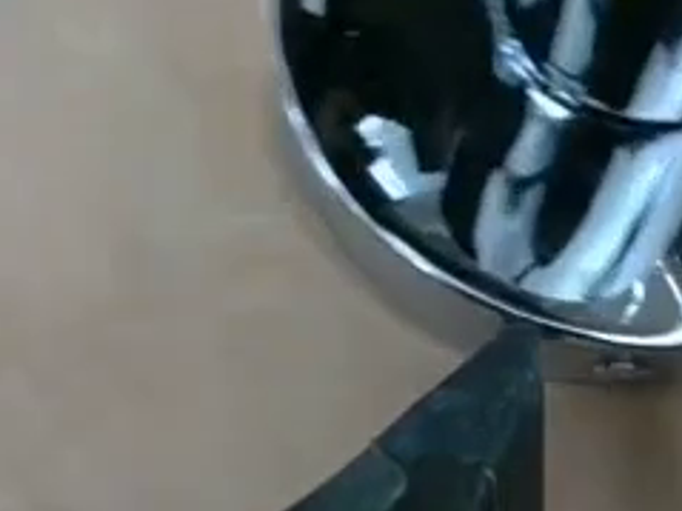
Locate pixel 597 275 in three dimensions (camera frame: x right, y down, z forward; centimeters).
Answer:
(2.9, 0.2, 10.4)

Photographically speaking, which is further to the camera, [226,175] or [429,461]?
[226,175]

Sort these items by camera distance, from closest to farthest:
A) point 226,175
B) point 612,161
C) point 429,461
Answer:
point 429,461
point 612,161
point 226,175

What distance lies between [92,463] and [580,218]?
0.06m

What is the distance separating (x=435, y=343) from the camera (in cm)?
11.9

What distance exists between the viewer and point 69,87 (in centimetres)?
13.9

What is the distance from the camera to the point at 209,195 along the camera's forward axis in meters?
0.13

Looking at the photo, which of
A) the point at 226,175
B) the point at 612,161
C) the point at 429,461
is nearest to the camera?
the point at 429,461

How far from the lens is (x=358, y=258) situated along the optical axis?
124mm

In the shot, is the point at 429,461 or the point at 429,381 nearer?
the point at 429,461

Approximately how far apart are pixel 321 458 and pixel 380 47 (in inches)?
1.96

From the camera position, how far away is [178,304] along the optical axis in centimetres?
12.5

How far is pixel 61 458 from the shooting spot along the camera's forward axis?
0.12 meters

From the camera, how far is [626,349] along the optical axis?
0.10 metres

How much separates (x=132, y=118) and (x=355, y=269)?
38 millimetres

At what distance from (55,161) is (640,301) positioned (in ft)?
0.26

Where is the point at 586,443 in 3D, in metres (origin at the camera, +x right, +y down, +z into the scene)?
(0.031, 0.024, 0.115)

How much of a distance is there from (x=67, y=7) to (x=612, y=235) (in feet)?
0.28

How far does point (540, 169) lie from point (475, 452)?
45 millimetres

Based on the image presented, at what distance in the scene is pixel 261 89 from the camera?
0.14m

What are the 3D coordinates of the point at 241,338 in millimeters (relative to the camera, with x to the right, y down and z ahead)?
(-12, 10, 122)

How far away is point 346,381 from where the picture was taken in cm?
11.9

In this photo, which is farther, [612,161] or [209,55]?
[209,55]
